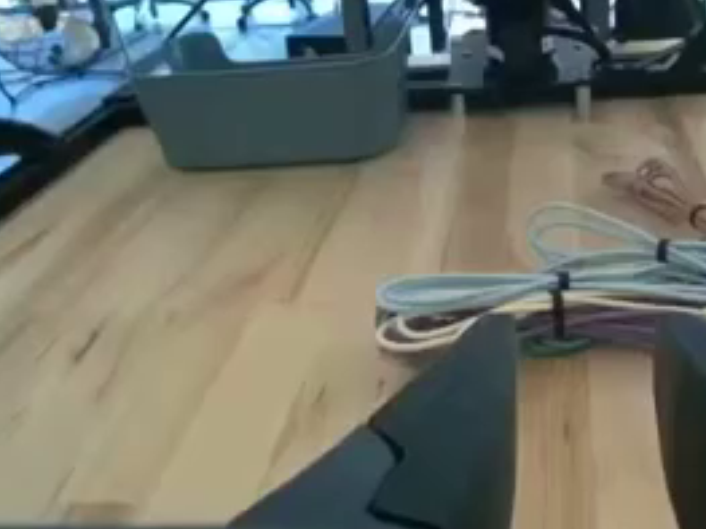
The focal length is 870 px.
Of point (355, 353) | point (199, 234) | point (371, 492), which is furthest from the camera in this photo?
point (199, 234)

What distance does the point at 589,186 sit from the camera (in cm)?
57.7

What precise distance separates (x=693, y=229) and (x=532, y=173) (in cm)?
14.4

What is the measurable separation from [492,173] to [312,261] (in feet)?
0.528

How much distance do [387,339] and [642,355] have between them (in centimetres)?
12.1

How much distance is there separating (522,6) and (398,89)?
5.39 inches

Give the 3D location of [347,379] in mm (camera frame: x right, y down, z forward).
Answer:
(-1, 54, 424)

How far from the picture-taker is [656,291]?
1.327ft

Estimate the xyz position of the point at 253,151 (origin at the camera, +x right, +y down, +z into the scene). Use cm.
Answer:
(-7.4, -8.8, 69.2)

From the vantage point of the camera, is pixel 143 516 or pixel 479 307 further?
pixel 479 307

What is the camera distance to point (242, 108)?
2.212ft

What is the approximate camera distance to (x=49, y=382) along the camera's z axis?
1.535 feet

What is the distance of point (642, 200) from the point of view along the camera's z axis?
546 millimetres

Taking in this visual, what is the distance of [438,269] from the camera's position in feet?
1.668

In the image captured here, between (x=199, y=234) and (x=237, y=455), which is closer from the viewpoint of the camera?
(x=237, y=455)

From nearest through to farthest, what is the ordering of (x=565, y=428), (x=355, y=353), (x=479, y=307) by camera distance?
(x=565, y=428) → (x=479, y=307) → (x=355, y=353)

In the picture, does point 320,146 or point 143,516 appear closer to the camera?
point 143,516

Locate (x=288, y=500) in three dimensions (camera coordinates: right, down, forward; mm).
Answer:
(-4, 17, 66)

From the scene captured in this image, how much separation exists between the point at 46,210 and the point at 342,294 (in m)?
0.288

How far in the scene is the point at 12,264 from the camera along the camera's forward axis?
0.606 m

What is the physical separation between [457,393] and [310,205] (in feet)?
1.780

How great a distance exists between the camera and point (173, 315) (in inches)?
20.09

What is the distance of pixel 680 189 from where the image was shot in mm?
543
